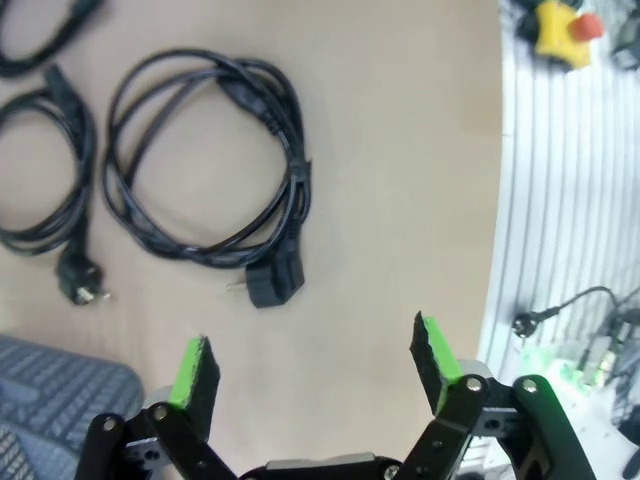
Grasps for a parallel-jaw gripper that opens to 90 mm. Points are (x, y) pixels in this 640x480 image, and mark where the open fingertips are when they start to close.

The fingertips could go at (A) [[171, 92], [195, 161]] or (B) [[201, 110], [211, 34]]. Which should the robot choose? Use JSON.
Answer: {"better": "B", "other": "slips"}

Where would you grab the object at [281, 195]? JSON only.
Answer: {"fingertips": [[265, 161], [328, 161]]}

